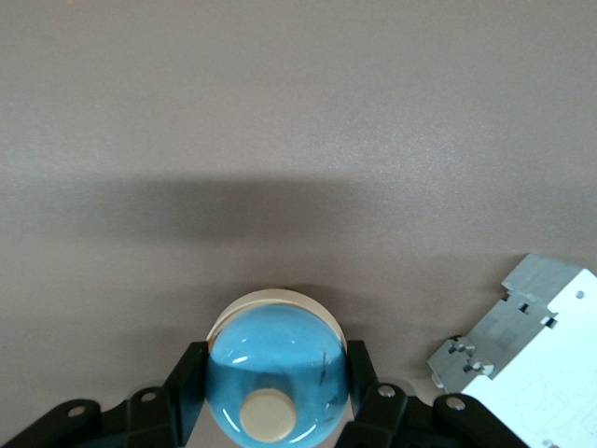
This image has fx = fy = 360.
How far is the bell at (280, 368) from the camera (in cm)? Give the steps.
Real span ≈ 5.4 cm
Edges: (206, 368), (347, 368)
Apparent span = 347 − 206 = 141 px
Distance from the camera = focal length × real span / apparent span = 360 × 5.4 / 141 = 13.8 cm
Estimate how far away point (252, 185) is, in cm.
17.0
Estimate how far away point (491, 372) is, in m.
0.14
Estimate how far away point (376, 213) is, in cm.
16.9
